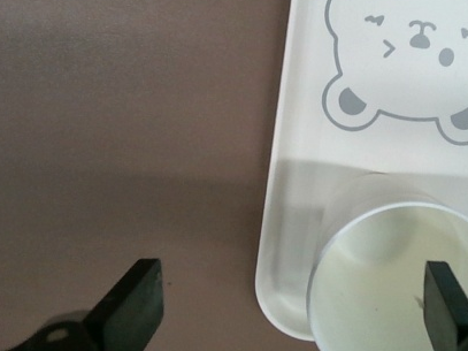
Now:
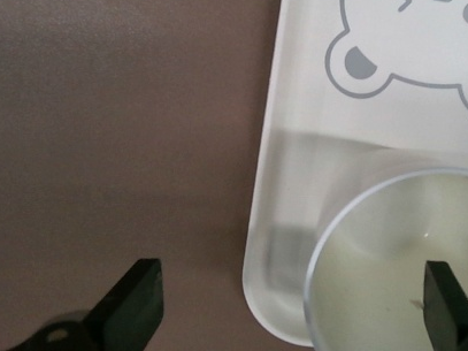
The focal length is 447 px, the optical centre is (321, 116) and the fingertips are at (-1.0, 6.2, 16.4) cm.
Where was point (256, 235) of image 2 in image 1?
[266, 246]
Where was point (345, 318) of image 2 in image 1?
[340, 317]
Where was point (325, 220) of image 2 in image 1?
[324, 237]
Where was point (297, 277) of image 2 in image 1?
[301, 283]
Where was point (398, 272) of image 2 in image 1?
[387, 277]
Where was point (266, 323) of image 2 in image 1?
[274, 321]
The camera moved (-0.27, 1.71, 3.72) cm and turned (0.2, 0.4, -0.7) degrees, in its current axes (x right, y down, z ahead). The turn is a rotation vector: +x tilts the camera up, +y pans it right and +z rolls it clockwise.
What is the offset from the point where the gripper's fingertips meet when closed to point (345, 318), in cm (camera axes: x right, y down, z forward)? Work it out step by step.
Match in image 1: (340, 317)
Lens distortion: small
With the camera's turn undone = (340, 317) rotated by (-0.2, -0.4, 0.7) degrees = (334, 319)
Disparity in x = 334 - 345 = -11 px
Pixels from centre = 334 - 321 = 13 px
Depth = (focal length · move right - pixels from centre · move ahead) / disparity = (447 · (-0.27) - 13 · 3.72) / (-11) = (-120.69 - 48.36) / (-11) = -169.05 / (-11) = 15.4 cm
Right of the camera = (x - centre x) · depth / focal length = (345 - 321) · 15.4 / 447 = 0.8 cm
Down from the camera = (y - centre y) · depth / focal length = (318 - 116) · 15.4 / 447 = 7.0 cm
Offset = (right, down, depth) - fingertips = (0.8, 7.0, 15.4) - (-1.0, 6.2, 16.4) = (1.8, 0.8, -1.0) cm
Between the fingers? yes
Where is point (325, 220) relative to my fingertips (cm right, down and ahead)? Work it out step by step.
Match in image 1: (324, 237)
Lens distortion: small
With the camera's turn undone = (324, 237) rotated by (-0.2, -0.4, 0.7) degrees = (319, 239)
Disparity in y = 239 - 220 = 19 px
Pixels from centre = 239 - 116 = 123 px
Depth = (focal length · move down - pixels from centre · move ahead) / disparity = (447 · 1.71 - 123 · 3.72) / 19 = (764.37 - 457.56) / 19 = 306.81 / 19 = 16.1 cm
Right of the camera = (x - centre x) · depth / focal length = (325 - 321) · 16.1 / 447 = 0.1 cm
Down from the camera = (y - centre y) · depth / focal length = (220 - 116) · 16.1 / 447 = 3.7 cm
Offset = (right, down, depth) - fingertips = (0.1, 3.7, 16.1) - (-1.0, 6.2, 16.4) = (1.1, -2.5, -0.3) cm
Between the fingers? no
